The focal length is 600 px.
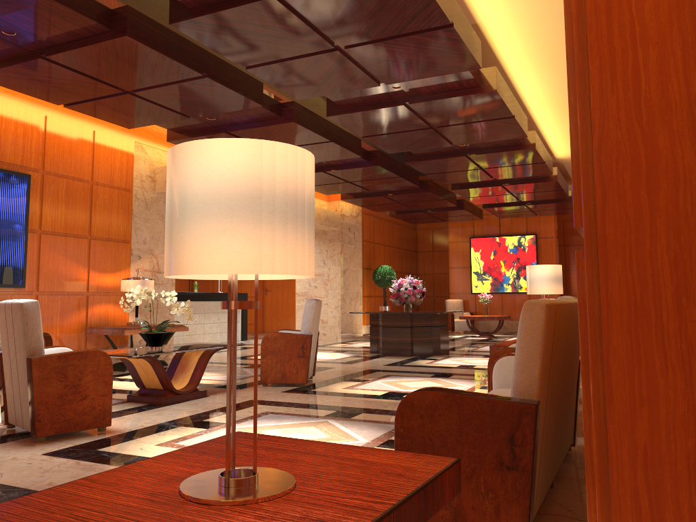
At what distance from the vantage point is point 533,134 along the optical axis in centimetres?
941

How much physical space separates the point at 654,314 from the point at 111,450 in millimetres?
3630

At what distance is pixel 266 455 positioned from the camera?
1580 millimetres

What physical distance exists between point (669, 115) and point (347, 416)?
4184mm

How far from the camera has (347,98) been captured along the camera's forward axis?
23.9 ft

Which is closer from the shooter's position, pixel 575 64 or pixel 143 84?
pixel 575 64

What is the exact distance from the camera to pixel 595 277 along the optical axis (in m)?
1.21

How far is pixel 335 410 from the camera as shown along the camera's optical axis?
17.1 feet

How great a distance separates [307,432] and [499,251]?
14654 mm

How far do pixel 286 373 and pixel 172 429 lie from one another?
2236mm

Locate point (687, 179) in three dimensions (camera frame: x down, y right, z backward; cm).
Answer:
(-11, 64, -113)

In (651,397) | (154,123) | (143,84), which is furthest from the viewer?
(154,123)

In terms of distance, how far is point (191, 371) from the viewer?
603 cm

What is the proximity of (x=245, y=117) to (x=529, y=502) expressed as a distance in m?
6.68

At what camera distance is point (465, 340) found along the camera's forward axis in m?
14.0

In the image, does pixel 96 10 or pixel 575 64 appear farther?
pixel 96 10

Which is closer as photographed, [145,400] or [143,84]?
[145,400]

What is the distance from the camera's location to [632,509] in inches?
44.2

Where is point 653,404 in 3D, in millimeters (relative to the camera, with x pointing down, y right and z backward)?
(313, 569, -1123)

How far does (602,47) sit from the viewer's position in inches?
48.0

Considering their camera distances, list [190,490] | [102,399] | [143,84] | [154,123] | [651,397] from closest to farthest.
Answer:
1. [651,397]
2. [190,490]
3. [102,399]
4. [143,84]
5. [154,123]

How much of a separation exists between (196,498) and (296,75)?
554 cm

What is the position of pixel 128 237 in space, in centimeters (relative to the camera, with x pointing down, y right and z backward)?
(1, -338, -927)
